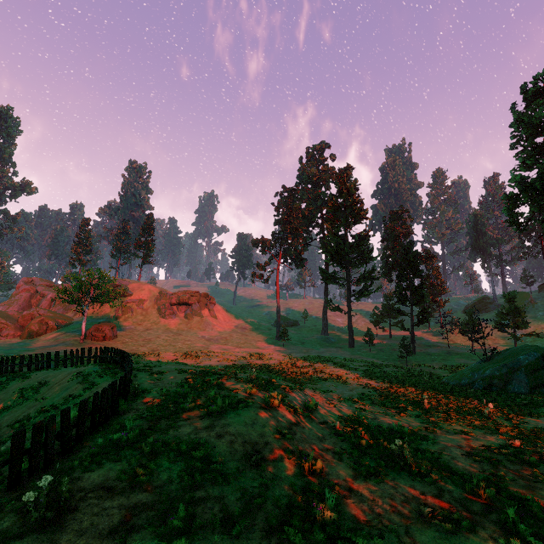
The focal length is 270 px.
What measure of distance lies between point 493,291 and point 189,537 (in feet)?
274

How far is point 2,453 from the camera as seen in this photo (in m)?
8.71

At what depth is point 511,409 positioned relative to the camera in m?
14.6

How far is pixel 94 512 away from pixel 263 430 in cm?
485

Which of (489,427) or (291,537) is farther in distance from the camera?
(489,427)

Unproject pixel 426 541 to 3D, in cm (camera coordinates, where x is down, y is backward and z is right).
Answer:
(538, -543, 308)

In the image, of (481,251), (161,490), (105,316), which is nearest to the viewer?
(161,490)

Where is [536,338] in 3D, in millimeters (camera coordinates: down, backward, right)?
(10579, -43125, 41979)

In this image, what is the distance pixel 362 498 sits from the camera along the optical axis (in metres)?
6.75

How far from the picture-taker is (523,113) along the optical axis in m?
30.1

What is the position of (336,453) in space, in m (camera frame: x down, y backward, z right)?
(6.06, -9.09, 2.14)

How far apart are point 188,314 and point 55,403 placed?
3939cm

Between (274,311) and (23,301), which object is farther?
(274,311)

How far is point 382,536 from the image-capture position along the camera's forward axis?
5500mm

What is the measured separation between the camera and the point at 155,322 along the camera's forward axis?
50000mm

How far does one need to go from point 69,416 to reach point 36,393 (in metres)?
11.8

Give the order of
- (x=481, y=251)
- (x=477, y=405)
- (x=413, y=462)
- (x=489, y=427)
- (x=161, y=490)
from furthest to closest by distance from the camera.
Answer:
(x=481, y=251)
(x=477, y=405)
(x=489, y=427)
(x=413, y=462)
(x=161, y=490)

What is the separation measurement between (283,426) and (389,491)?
12.4ft

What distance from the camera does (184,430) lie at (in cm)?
823

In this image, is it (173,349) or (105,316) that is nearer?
(173,349)

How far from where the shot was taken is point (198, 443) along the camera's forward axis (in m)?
7.45

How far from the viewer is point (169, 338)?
138 ft

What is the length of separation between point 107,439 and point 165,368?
9.21 meters
